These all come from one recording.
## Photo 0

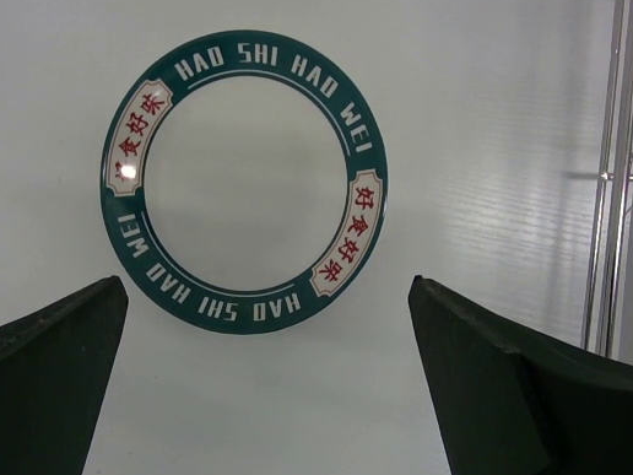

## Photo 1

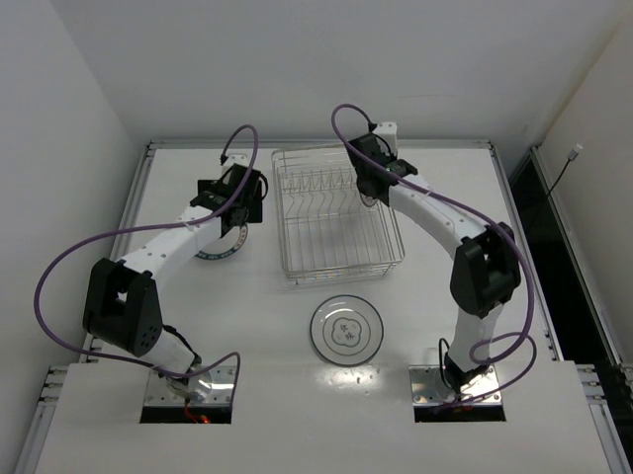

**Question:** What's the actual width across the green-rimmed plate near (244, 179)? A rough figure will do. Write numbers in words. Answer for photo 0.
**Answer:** one hundred eighty millimetres

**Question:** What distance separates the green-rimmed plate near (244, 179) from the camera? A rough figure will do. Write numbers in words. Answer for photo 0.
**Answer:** two hundred ninety-seven millimetres

